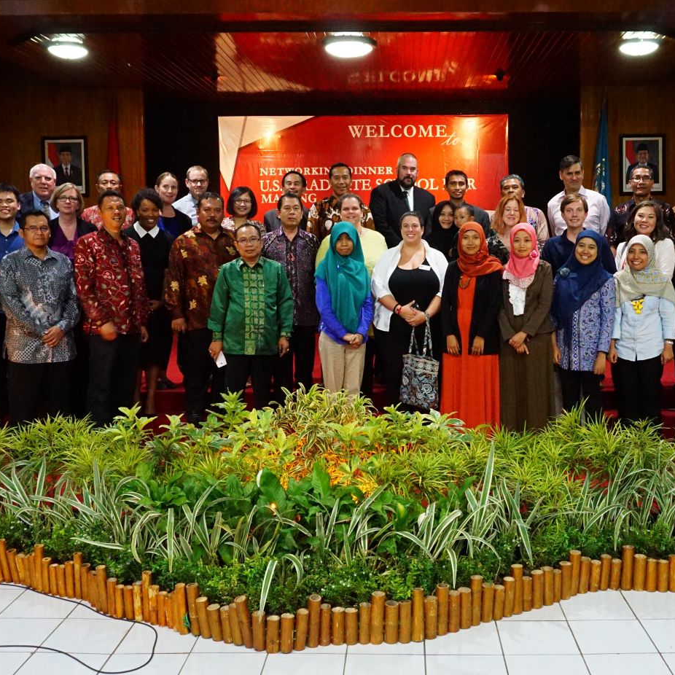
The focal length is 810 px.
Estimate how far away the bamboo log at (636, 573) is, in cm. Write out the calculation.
Edge pixels: (631, 549), (628, 590)
Real size ≈ 16.4 cm
Size in the image = √((631 − 628)² + (590 − 549)²) = 41 px
Distance from the camera = focal length × real size ÷ size in the image = 810 × 16.4 ÷ 41 = 324.0 cm
